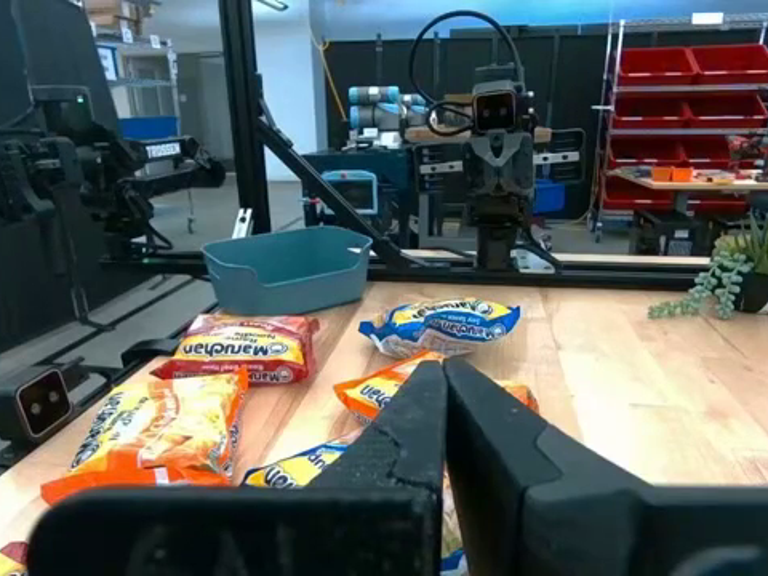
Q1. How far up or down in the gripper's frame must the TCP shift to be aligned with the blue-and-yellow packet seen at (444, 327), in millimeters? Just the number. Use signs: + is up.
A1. -145

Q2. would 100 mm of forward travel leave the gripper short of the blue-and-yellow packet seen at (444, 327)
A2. yes

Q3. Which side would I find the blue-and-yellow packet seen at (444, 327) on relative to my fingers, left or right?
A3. right

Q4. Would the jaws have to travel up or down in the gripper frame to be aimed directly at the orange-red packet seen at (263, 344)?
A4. down

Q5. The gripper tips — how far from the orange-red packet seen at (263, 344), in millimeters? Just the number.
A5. 398

